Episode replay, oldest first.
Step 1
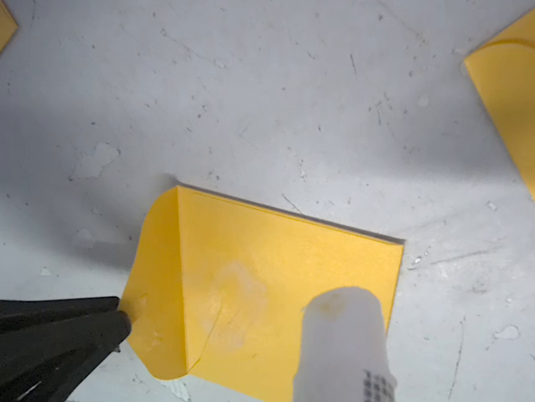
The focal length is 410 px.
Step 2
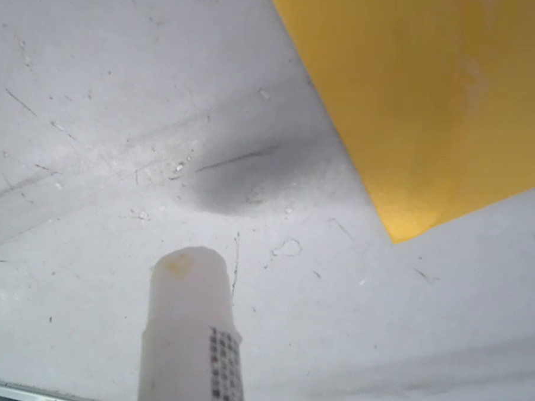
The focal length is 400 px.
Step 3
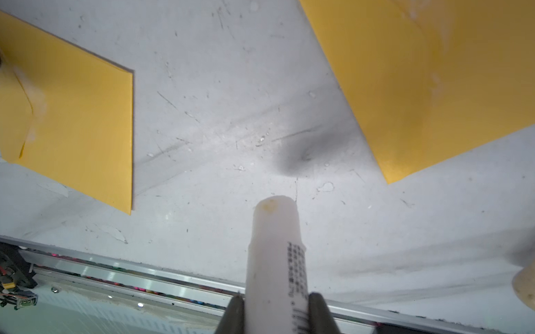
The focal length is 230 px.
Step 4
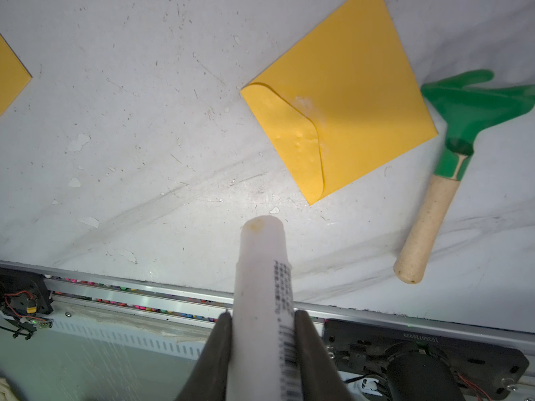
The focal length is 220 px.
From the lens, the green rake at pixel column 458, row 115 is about 6 in away.
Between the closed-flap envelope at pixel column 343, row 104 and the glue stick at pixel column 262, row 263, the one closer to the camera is the glue stick.
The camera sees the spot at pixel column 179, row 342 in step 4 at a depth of 13 in.
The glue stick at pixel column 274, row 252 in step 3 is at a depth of 3 in.
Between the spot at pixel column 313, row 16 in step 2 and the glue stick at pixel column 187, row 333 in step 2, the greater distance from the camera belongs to the spot at pixel column 313, row 16 in step 2.
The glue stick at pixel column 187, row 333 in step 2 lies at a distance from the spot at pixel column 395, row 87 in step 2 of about 3 in.
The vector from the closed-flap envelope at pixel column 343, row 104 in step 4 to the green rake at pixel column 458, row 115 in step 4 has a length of 3 in.
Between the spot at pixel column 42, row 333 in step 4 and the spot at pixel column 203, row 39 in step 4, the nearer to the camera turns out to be the spot at pixel column 203, row 39 in step 4.
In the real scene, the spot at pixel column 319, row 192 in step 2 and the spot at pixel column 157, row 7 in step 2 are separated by 3 in, point to point.
